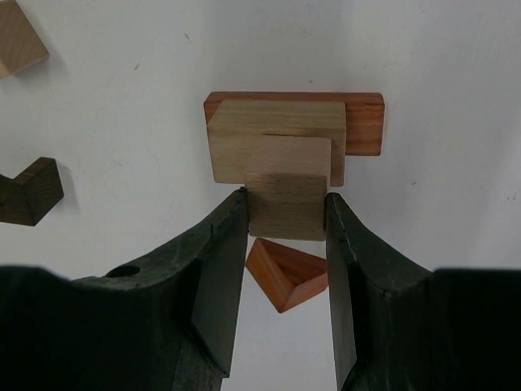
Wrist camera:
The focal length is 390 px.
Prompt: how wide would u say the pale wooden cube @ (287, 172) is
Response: 2.9 centimeters

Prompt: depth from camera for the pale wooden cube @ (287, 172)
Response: 13.6 centimeters

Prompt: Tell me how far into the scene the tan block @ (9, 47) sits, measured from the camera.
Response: 18.0 centimeters

